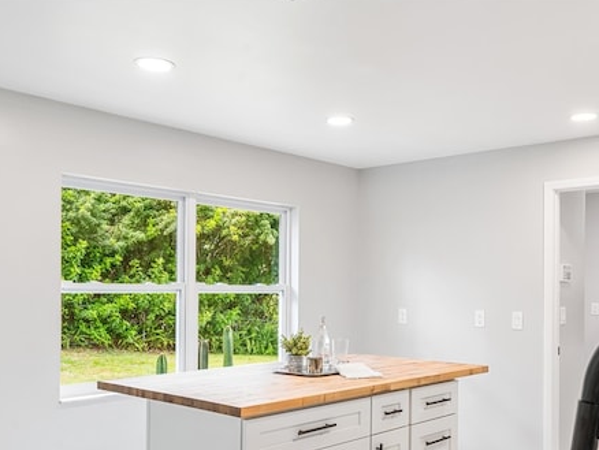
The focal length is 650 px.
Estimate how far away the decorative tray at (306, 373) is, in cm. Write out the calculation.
Edge pixels: (273, 371), (338, 372)
Actual size ≈ 30.7 cm
Size in pixels = √((338 - 273)² + (372 - 371)²) = 65 px
Distance = focal length · actual size / size in pixels = 650 · 30.7 / 65 = 307.0 cm
